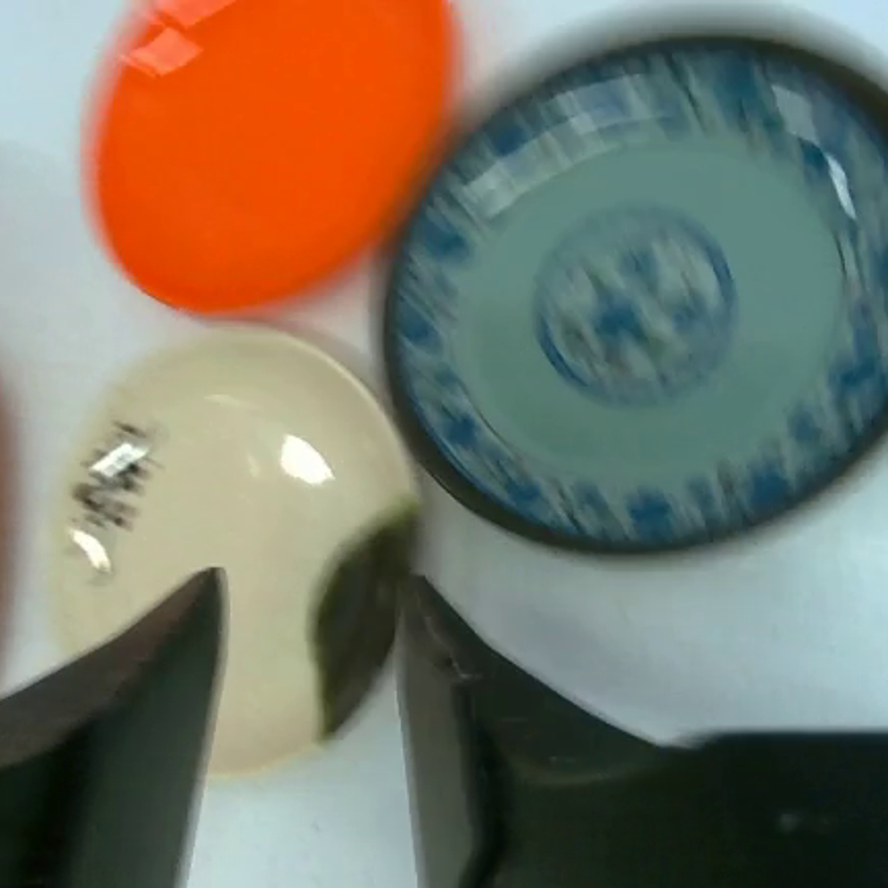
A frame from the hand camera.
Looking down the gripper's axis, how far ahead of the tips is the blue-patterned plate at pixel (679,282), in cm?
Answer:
Approximately 11 centimeters.
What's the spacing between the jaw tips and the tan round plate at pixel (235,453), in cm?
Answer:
Approximately 14 centimeters.
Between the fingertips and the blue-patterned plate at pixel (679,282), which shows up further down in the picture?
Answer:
The fingertips are further down in the picture.
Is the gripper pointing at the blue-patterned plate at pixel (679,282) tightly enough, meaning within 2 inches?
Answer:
Nope.
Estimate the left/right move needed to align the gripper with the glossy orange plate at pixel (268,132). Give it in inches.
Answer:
Left: 1 inch.
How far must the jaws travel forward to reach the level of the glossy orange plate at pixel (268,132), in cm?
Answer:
Approximately 20 centimeters.
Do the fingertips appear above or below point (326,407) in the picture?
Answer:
In the picture, the fingertips are below point (326,407).
